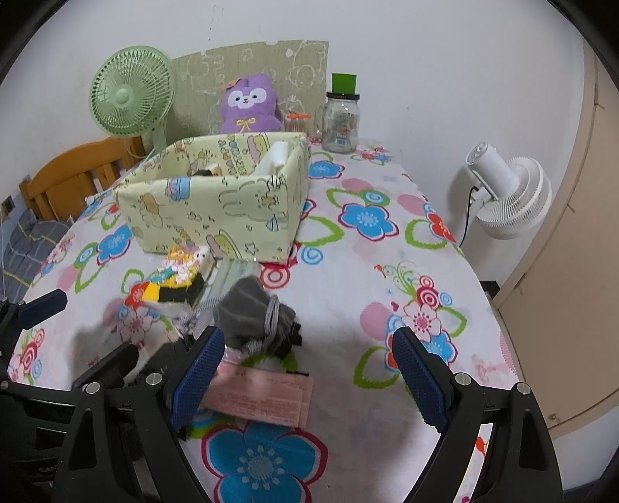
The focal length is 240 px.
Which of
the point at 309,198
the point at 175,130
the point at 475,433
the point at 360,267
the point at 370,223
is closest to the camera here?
the point at 475,433

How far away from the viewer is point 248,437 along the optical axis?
0.128m

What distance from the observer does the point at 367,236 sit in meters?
0.277

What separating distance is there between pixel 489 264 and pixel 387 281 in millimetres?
1121

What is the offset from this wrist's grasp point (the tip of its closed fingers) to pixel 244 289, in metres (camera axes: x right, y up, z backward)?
(-0.044, 0.020, -0.030)

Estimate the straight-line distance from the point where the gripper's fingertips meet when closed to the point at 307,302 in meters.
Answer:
0.081

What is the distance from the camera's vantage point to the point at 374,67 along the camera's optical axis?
1.410 ft

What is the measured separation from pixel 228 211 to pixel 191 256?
0.064m

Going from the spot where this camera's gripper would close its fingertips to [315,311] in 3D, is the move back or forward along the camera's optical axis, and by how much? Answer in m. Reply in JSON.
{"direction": "forward", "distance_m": 0.074}

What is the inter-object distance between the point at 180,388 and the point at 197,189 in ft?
0.527

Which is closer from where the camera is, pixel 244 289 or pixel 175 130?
pixel 244 289

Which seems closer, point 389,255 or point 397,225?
point 389,255

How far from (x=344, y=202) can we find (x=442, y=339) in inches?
8.86

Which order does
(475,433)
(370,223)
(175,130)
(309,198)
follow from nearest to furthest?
(475,433)
(370,223)
(309,198)
(175,130)

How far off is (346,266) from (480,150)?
553 millimetres

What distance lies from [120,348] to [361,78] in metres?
0.676

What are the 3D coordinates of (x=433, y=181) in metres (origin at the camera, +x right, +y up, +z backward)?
(0.404, 0.269, -0.656)

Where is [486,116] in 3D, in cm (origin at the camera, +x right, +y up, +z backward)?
(55.2, 46.1, -47.1)

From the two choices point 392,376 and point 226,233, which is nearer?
point 392,376

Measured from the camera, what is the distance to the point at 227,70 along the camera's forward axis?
1.405 ft

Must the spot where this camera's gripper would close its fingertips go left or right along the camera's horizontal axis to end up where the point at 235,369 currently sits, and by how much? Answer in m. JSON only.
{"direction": "left", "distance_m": 0.053}

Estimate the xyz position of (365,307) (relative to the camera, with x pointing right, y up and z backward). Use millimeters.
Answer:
(51, -38, -206)

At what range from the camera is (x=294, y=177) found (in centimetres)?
20.6

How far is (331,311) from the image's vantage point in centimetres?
20.3

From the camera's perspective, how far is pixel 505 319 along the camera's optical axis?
3.084 feet

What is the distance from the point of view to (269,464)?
0.375 feet

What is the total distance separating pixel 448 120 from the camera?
0.509m
